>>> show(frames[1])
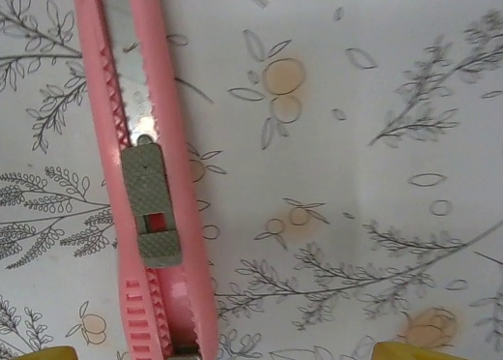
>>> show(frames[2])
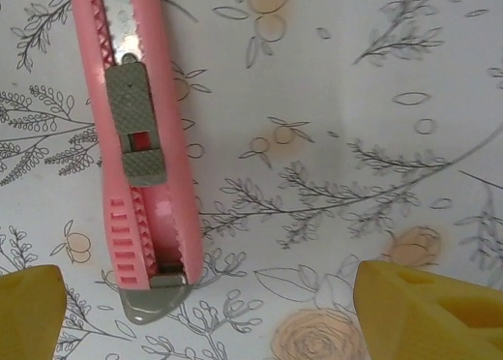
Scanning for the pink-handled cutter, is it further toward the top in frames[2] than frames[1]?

yes

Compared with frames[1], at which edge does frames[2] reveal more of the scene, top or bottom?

bottom

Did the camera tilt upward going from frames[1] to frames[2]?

no

